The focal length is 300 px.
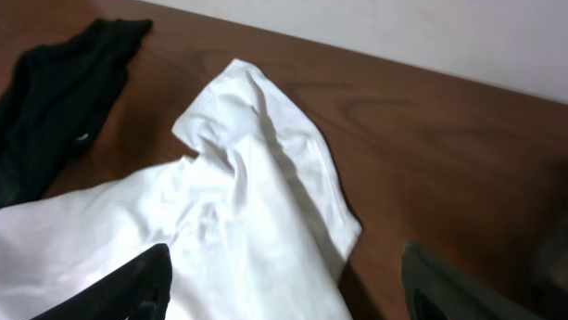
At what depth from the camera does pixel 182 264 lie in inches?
13.32

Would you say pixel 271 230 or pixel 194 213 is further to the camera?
pixel 194 213

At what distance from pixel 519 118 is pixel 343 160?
213 mm

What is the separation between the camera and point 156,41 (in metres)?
0.58

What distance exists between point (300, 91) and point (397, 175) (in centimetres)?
18.6

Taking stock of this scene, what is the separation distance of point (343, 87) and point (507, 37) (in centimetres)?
19.4

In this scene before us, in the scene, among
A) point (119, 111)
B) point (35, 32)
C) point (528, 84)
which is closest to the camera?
point (528, 84)

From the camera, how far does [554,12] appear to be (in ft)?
0.95

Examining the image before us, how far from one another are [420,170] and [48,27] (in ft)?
2.81

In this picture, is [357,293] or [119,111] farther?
[119,111]

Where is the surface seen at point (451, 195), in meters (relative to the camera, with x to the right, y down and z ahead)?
(0.180, 0.038, 0.322)

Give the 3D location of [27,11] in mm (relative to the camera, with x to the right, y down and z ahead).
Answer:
(-661, -382, 764)

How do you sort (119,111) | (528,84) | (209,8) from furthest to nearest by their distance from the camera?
(209,8)
(119,111)
(528,84)

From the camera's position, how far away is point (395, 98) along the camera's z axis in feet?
1.32

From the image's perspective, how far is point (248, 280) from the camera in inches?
12.45

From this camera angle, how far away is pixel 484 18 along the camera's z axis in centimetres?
32.7

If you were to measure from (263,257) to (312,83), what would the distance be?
0.26 metres

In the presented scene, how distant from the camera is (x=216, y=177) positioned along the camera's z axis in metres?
0.39

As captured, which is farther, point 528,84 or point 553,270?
point 528,84

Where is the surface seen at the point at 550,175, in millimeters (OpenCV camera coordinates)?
(279, 17, 312)

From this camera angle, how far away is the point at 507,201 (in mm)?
307

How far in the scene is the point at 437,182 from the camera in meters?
0.33

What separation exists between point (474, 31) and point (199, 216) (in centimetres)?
39.0
